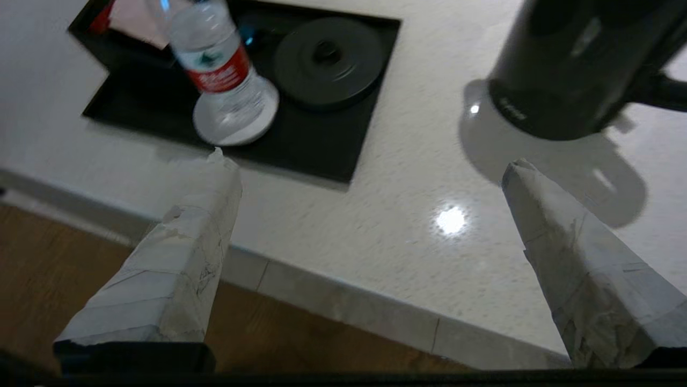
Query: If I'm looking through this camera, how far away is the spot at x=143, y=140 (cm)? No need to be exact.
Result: around 42 cm
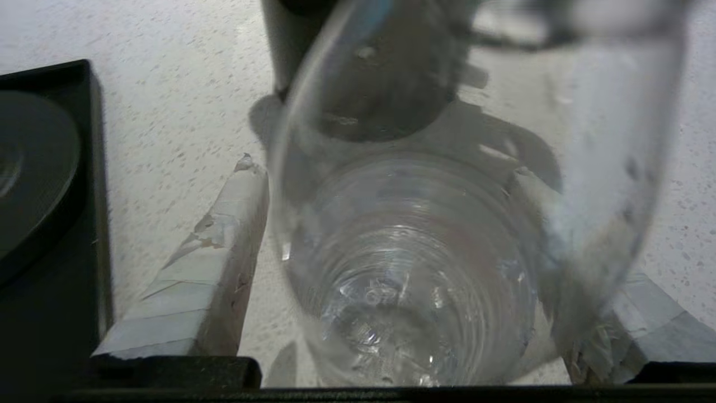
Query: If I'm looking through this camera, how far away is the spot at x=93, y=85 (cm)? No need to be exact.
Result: around 25 cm
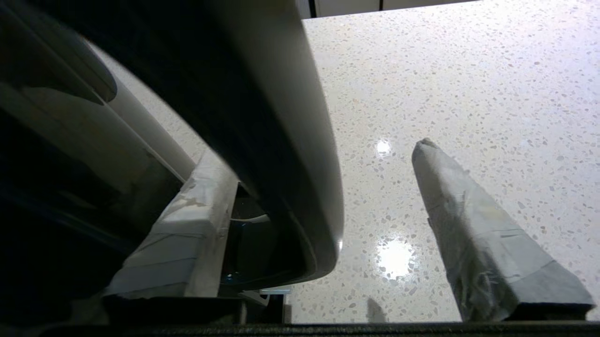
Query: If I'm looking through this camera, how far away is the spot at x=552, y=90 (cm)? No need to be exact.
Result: around 26 cm
